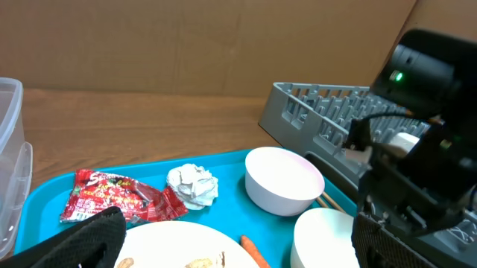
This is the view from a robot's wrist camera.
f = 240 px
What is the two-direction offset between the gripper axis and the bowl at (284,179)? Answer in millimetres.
The in-plane displacement from the gripper axis to the bowl at (284,179) amounts to 64 mm to the right and 136 mm down.
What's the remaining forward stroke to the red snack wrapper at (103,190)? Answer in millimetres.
152 mm or so.
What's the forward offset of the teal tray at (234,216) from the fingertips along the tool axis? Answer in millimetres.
The teal tray: 170 mm.
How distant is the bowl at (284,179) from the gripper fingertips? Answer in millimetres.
Around 259 mm, I'd say.
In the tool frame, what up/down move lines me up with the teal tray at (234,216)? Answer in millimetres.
The up/down move of the end effector in its own frame that lines it up with the teal tray at (234,216) is 167 mm down.
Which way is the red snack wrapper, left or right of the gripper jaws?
Looks like left.
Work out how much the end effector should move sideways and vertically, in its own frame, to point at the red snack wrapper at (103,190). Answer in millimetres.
It's 158 mm to the left and 109 mm down.
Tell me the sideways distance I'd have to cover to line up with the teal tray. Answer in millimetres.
My estimate is 6 mm to the left.
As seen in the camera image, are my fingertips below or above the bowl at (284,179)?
In the camera image, the fingertips are below the bowl at (284,179).
